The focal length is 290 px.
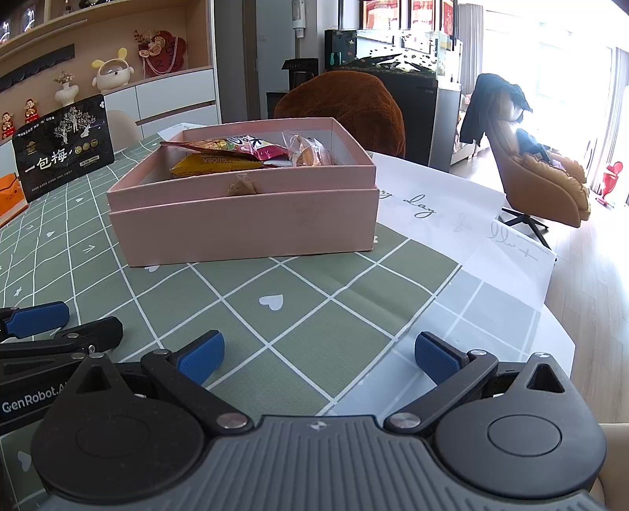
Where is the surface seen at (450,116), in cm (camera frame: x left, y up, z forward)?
(-96.6, 108.6, 178.5)

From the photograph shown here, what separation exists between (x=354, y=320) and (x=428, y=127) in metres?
1.929

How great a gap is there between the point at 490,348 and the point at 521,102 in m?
1.989

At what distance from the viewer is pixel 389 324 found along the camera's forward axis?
165mm

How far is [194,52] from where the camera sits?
1.205 m

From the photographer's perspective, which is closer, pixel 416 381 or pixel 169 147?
pixel 416 381

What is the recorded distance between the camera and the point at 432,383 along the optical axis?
133 mm

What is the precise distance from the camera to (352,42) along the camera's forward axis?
1862 mm

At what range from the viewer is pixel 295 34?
1.900m

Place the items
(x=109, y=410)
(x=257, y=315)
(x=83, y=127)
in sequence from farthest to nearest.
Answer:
1. (x=83, y=127)
2. (x=257, y=315)
3. (x=109, y=410)

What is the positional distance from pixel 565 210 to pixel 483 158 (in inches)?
86.18

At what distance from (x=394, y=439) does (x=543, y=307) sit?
19.2 cm

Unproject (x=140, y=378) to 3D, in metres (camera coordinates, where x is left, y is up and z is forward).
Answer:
(0.054, -0.034, 0.072)

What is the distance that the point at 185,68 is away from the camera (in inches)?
50.74

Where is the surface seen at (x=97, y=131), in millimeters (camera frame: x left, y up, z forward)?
(465, 281, 437)

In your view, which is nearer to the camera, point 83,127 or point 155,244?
point 155,244

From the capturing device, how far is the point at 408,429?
2.08 inches

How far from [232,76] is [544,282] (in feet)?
11.868

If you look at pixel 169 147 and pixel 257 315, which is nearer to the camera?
pixel 257 315

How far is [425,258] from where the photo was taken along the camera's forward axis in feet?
0.703

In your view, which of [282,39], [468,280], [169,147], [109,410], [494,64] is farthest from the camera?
[494,64]

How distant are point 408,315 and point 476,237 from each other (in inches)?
4.85

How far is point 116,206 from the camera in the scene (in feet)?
0.570
